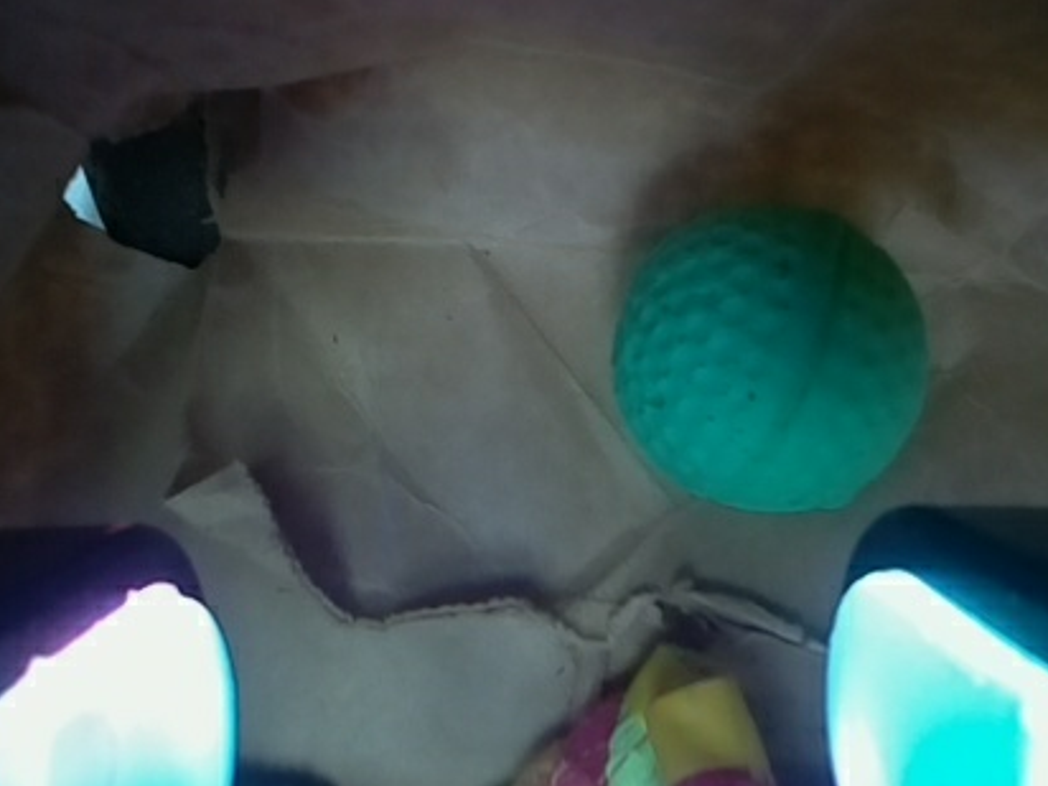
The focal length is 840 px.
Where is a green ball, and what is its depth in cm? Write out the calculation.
Position in the image: (772, 354)
Opposite edges: (614, 359), (927, 359)
Size in the image = 927 - 614 = 313 px
Real size ≈ 3.9 cm
Depth = focal length × real size / size in the image = 840 × 3.9 / 313 = 10.5 cm
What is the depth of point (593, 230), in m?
0.135
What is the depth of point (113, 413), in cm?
13.6
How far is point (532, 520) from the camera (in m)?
0.128
